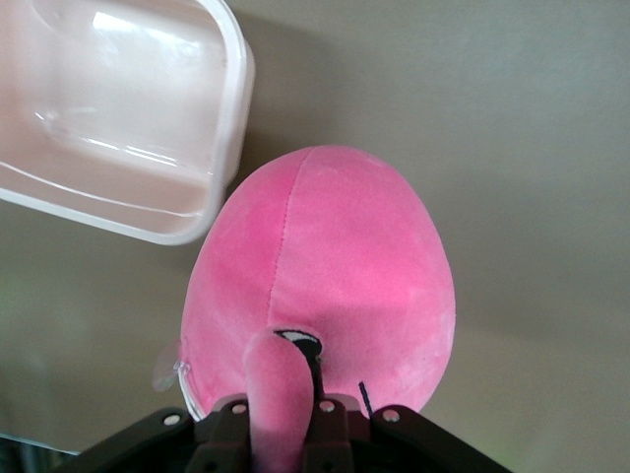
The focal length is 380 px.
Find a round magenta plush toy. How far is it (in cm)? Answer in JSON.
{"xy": [322, 250], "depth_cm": 16.5}
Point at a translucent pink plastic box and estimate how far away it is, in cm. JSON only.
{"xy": [125, 94], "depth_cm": 46.7}
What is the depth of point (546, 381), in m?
0.560
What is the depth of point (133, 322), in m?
0.600
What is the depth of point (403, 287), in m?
0.171
